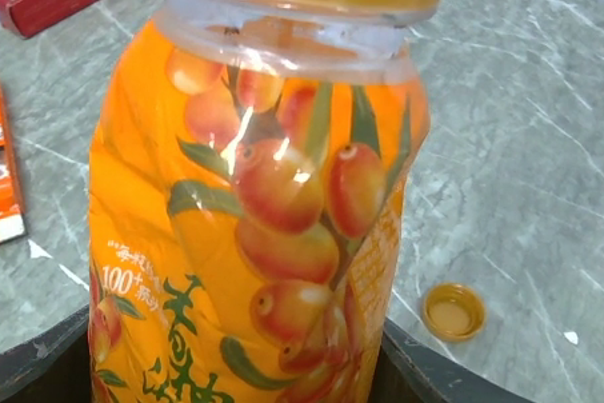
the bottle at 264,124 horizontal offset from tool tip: Right 0.7cm
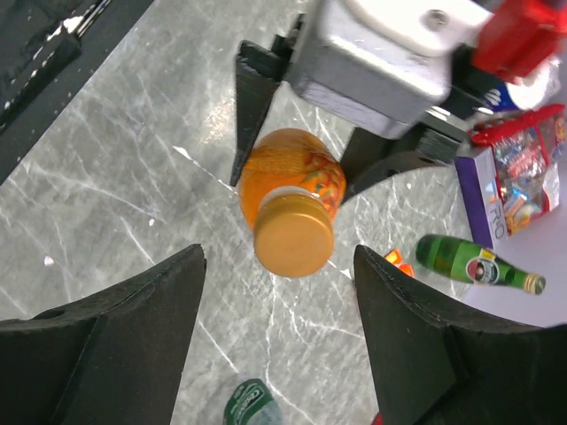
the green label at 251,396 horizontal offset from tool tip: Left 4.2cm
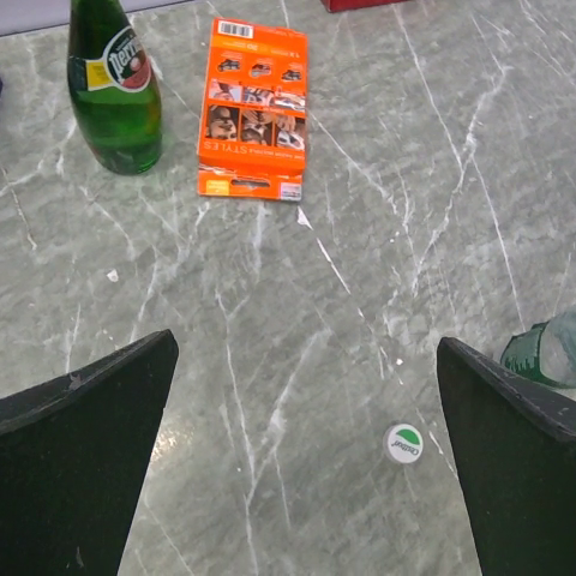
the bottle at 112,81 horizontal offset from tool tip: Left 14.5cm
